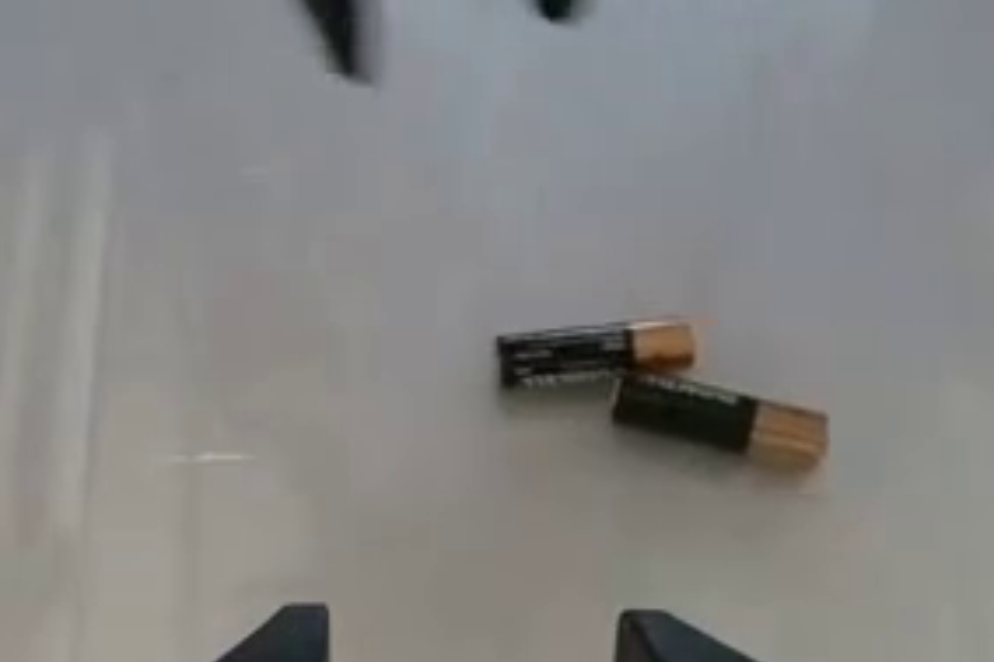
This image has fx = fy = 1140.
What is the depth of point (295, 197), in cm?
33.2
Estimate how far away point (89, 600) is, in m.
0.266
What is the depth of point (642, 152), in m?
0.330
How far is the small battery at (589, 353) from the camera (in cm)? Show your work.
True size ≈ 4.8 cm
Edges: (498, 363), (697, 343)
Apparent size = √((697 − 498)² + (363 − 343)²) = 200 px
Distance = focal length × true size / apparent size = 1140 × 4.8 / 200 = 27.4 cm
